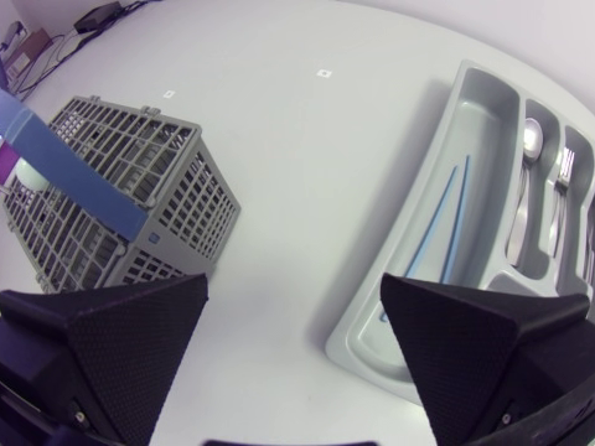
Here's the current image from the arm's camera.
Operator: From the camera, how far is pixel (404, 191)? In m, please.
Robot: Roughly 0.262 m.
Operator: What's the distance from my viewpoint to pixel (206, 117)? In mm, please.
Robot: Somewhere near 332 mm.
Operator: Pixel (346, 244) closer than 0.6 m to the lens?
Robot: yes
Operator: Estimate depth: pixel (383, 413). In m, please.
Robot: Maybe 0.186 m.
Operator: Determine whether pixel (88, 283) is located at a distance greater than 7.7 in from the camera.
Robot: no
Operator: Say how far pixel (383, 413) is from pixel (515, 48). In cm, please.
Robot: That's roughly 61.4 cm.
